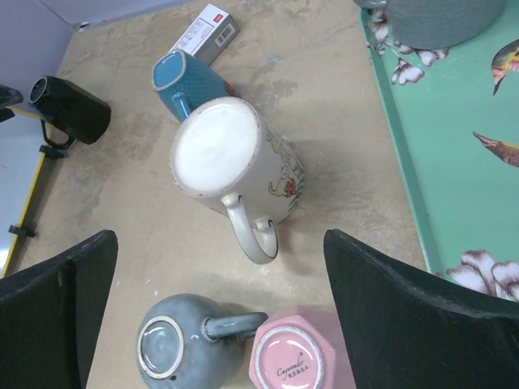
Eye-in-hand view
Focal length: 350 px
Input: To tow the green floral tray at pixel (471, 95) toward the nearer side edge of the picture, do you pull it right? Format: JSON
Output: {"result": "yes"}
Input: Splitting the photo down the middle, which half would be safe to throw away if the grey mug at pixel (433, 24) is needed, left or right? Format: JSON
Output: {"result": "left"}
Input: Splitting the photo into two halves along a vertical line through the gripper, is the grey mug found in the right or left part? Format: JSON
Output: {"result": "right"}
